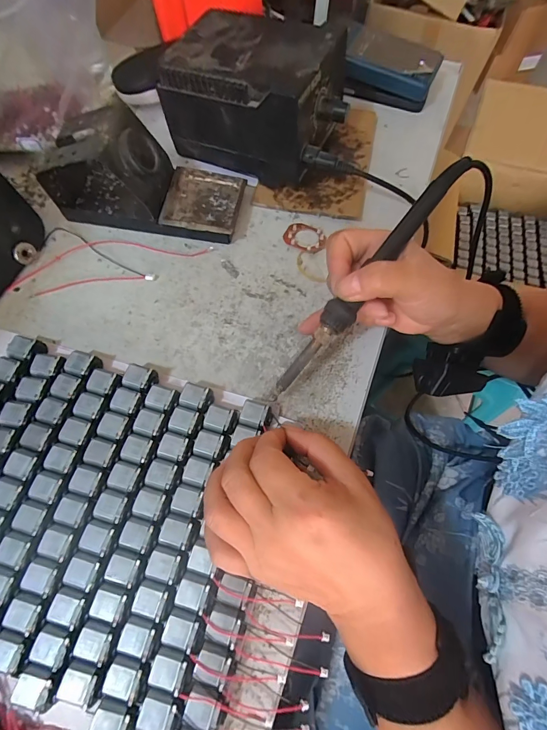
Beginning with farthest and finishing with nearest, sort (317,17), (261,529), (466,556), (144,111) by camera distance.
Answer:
1. (317,17)
2. (144,111)
3. (466,556)
4. (261,529)

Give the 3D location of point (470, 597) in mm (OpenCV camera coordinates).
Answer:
(163, 192, 290)

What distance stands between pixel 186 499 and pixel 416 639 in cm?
15.3

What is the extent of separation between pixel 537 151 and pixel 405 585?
2.332 feet

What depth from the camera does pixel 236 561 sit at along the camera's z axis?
0.204m

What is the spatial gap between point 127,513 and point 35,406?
0.350ft

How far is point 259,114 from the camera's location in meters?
0.305

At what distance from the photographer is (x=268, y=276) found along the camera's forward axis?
0.329 meters

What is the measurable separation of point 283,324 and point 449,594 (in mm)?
267

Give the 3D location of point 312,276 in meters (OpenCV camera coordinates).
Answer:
(0.035, -0.081, 0.330)

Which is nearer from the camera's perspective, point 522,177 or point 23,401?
point 23,401

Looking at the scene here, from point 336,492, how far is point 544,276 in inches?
24.41

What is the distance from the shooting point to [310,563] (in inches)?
7.25

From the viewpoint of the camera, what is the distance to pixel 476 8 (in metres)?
1.093

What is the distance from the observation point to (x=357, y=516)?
18.9 centimetres

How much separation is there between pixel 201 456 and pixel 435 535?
0.754ft

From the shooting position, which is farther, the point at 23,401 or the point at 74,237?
the point at 74,237

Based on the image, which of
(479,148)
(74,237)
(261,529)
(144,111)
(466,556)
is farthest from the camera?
(479,148)

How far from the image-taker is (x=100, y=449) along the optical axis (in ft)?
0.825

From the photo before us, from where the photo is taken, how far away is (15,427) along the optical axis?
0.258 m

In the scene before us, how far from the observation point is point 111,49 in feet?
1.530

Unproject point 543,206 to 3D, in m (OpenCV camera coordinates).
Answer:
(0.477, -0.279, 0.629)

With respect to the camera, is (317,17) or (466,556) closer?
(466,556)
